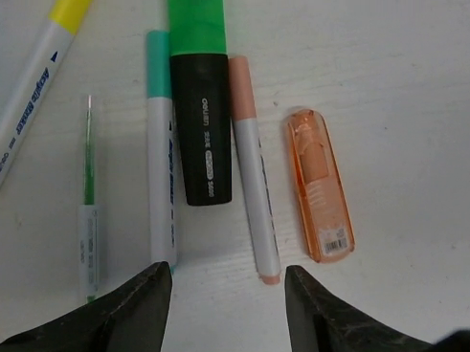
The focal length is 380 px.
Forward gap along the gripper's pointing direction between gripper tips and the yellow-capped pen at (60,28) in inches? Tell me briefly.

3.7 in ahead.

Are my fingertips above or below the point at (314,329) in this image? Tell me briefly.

In the image, the fingertips are above the point at (314,329).

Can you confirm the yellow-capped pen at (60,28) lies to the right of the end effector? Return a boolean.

false

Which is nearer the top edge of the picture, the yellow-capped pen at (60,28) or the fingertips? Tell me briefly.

The yellow-capped pen at (60,28) is closer to the top edge than the fingertips.

